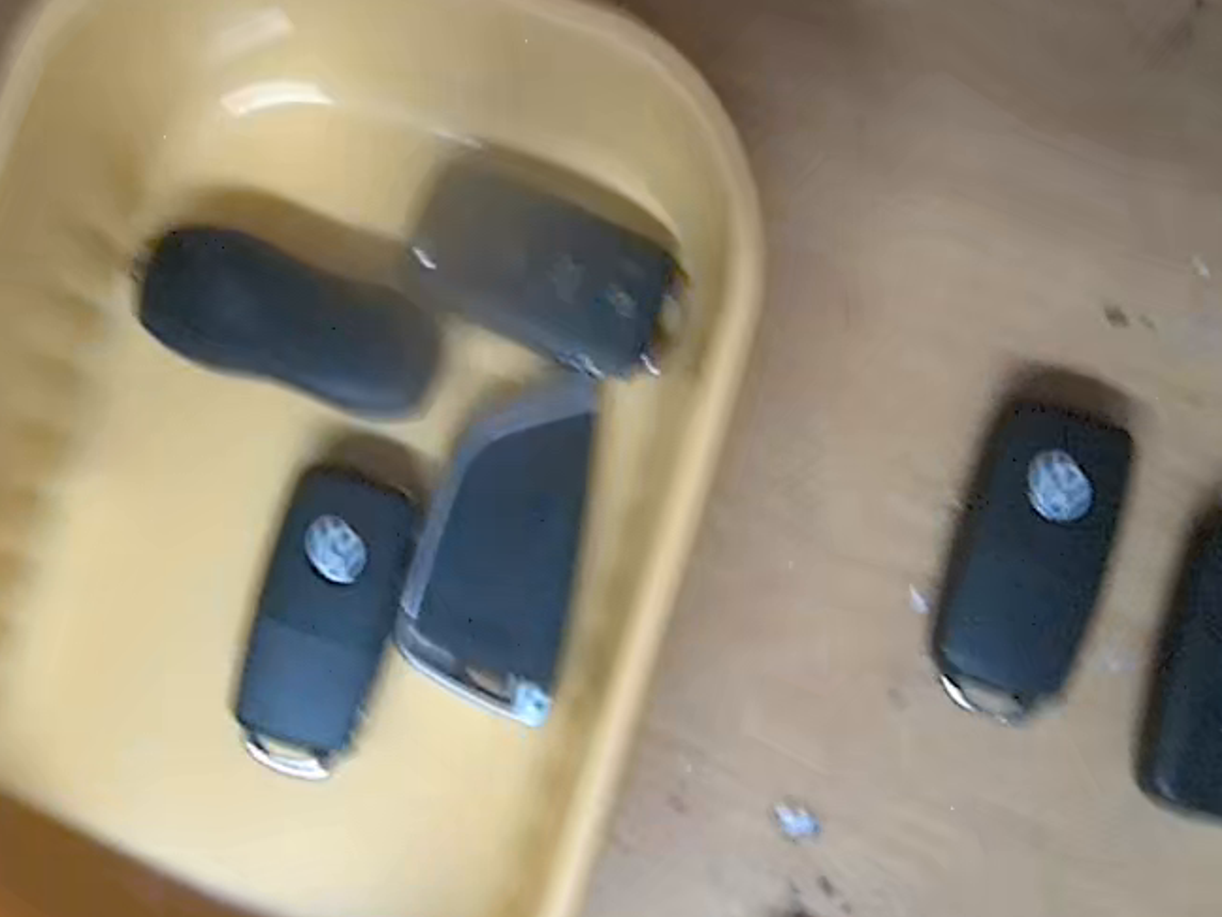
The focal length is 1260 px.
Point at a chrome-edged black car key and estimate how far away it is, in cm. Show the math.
Location: (1036, 530)
Edges: (953, 540), (1102, 583)
Apparent span = sqrt((1102 - 953)^2 + (583 - 540)^2) = 155 px
Real span ≈ 3.4 cm
Distance = focal length * real span / apparent span = 1260 * 3.4 / 155 = 27.6 cm
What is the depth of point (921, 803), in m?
0.303
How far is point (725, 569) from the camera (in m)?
0.312
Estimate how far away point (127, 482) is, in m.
0.324
